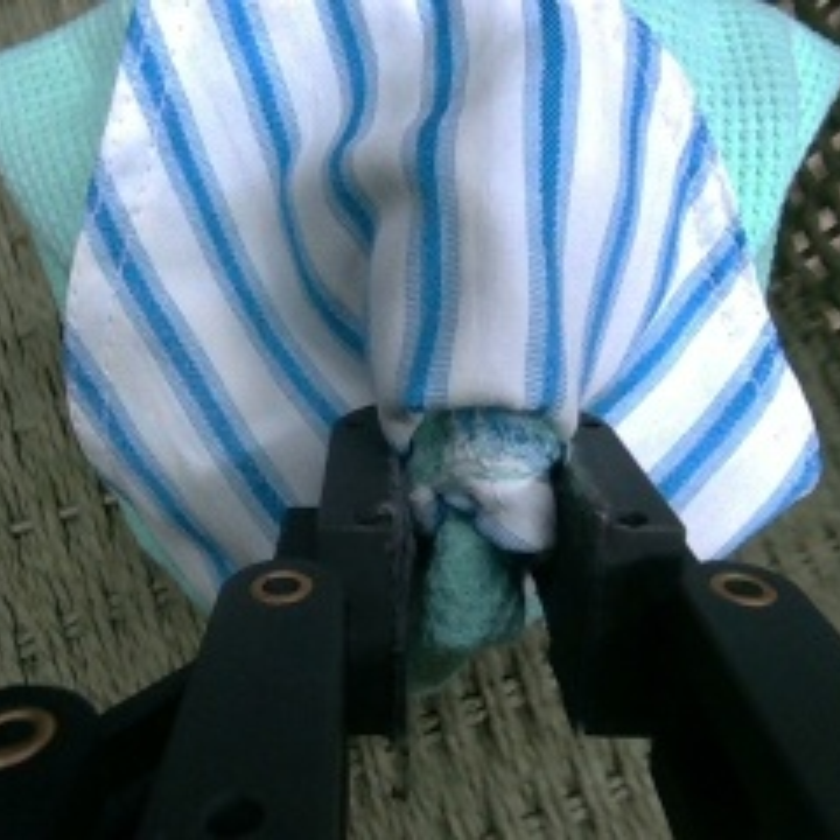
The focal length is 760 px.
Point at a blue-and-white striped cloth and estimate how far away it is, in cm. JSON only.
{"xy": [411, 225], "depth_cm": 8.8}
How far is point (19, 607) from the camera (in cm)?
17.2
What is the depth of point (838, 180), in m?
0.184
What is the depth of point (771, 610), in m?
0.068
